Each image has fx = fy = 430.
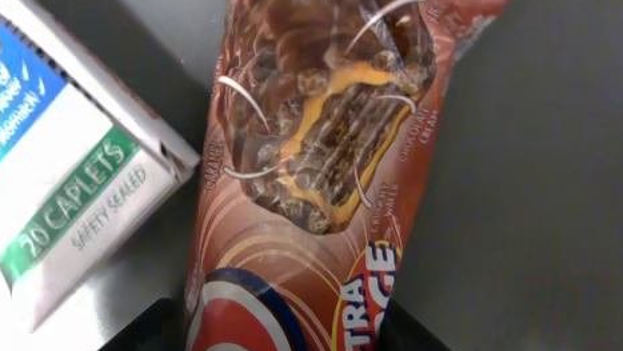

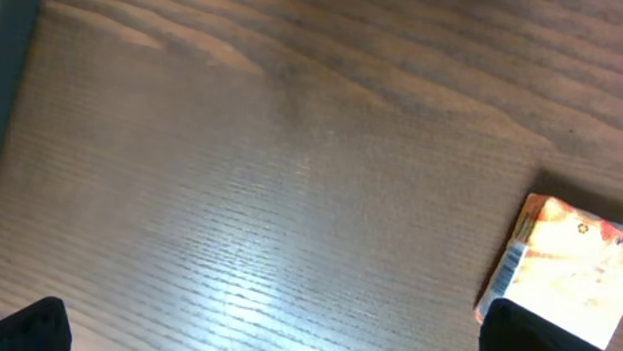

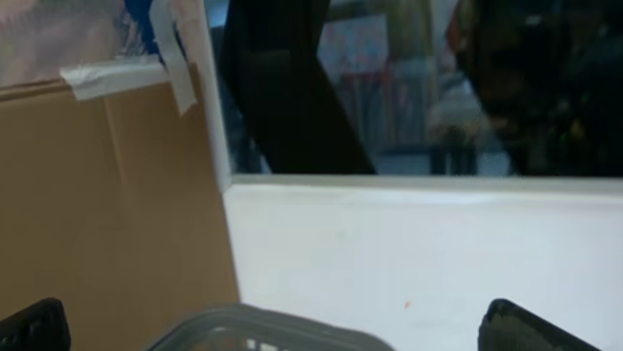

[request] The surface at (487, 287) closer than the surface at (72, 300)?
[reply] no
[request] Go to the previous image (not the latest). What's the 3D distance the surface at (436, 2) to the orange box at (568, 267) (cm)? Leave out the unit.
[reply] 14.7
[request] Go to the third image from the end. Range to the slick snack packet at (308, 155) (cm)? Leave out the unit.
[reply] 6.7
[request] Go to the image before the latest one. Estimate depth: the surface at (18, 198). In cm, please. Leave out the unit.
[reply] 24.8
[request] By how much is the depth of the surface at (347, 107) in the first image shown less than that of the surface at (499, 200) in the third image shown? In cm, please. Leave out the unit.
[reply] 56.8
